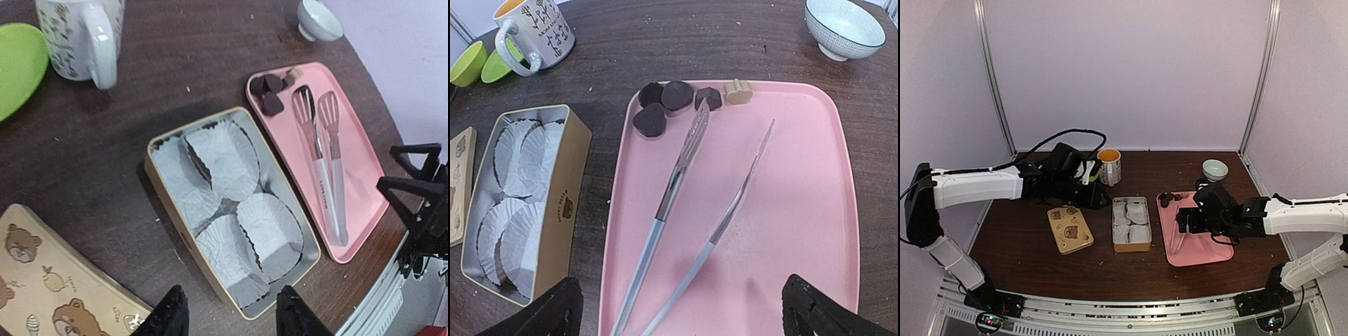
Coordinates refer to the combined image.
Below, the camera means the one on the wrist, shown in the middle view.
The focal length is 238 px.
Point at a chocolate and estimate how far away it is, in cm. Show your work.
Pixel: (678, 96)
Endpoints: (661, 96), (693, 96)
Size in pixels = 693 − 661 = 32 px
Physical size ≈ 3.1 cm
Distance = focal length × physical size ÷ size in pixels = 238 × 3.1 ÷ 32 = 23.1 cm
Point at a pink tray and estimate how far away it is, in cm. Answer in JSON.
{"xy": [800, 182], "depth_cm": 19.6}
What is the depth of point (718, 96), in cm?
22.3
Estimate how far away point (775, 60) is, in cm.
25.5
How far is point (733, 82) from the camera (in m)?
0.22
